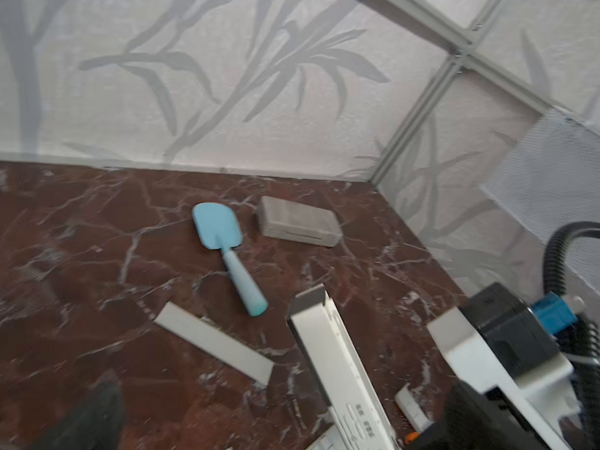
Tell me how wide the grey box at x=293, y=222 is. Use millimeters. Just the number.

68

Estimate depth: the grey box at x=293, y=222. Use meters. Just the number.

0.576

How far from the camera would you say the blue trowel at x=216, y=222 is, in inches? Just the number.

20.4

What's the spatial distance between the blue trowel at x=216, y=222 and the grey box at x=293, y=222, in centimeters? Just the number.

13.7

